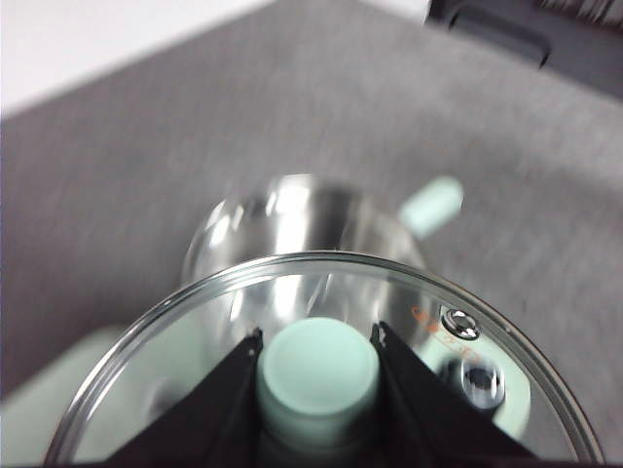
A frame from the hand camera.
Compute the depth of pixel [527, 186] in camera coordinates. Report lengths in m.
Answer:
0.564 m
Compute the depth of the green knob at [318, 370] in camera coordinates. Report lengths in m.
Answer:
0.100 m
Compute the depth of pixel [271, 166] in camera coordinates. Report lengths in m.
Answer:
0.532 m
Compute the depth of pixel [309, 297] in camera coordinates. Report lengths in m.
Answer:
0.179 m
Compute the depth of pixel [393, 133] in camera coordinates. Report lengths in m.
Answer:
0.601 m
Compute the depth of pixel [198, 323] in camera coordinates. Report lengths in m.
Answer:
0.164 m
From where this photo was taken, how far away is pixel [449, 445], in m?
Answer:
0.070 m
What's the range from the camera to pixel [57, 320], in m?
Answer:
0.381 m
